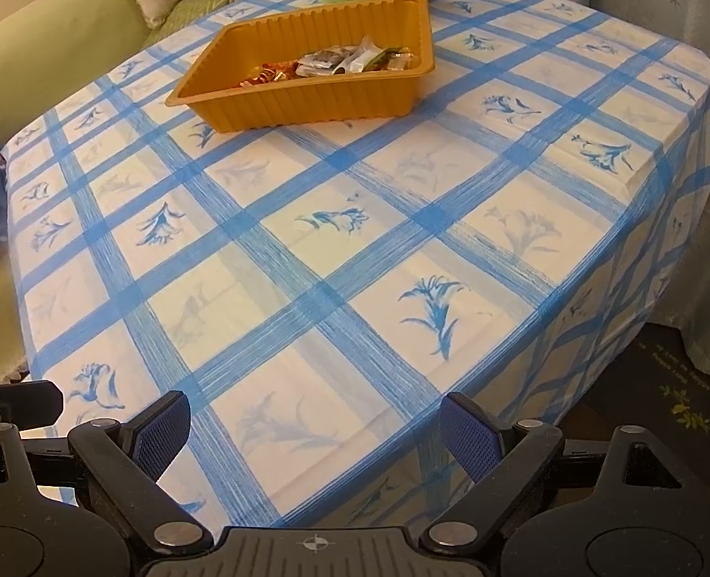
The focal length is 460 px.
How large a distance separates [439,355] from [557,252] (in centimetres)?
12.2

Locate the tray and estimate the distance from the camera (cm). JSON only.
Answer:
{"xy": [317, 104], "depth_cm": 43.9}

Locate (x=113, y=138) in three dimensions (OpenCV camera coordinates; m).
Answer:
(-0.316, -0.200, 0.540)

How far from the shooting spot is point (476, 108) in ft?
1.45

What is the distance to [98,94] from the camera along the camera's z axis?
65.4cm

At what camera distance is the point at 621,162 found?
1.186 feet

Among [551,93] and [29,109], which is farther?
[29,109]

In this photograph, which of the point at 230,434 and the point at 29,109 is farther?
the point at 29,109

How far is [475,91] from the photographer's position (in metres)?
0.46

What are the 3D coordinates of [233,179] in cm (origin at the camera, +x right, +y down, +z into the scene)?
(-11.6, -10.5, 43.2)

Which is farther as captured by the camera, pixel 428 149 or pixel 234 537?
pixel 428 149

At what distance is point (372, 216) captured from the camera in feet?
1.21

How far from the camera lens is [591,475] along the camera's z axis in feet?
0.28

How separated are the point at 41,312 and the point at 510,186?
43.4 cm

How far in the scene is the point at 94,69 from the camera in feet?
4.14

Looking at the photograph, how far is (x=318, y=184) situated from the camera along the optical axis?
0.41 m

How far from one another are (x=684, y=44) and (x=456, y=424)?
0.73 metres

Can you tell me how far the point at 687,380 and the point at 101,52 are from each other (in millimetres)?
1979
